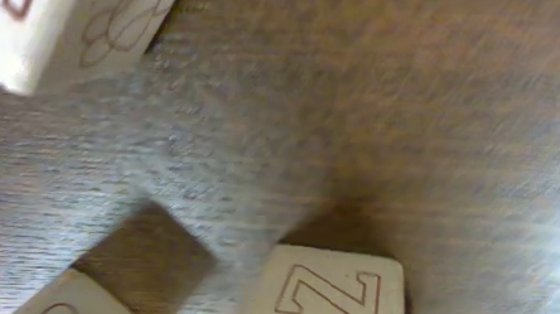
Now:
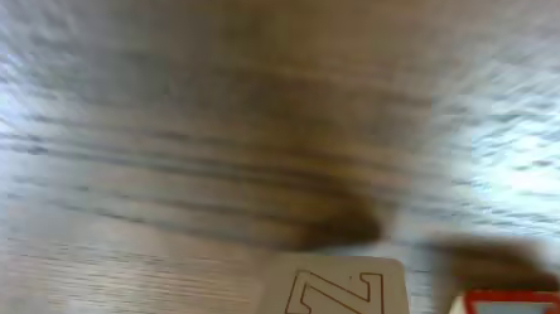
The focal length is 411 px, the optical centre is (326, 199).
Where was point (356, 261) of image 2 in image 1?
moved
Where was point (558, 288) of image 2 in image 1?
out of view
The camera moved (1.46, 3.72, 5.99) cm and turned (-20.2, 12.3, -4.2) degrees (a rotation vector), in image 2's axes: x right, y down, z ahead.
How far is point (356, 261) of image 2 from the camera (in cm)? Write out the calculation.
Same point in image 1: it moved, so can't triangulate
Depth ≈ 9.4 cm
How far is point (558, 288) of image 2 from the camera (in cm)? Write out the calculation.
Same point in image 1: out of view, so can't triangulate
Depth ≈ 11.4 cm
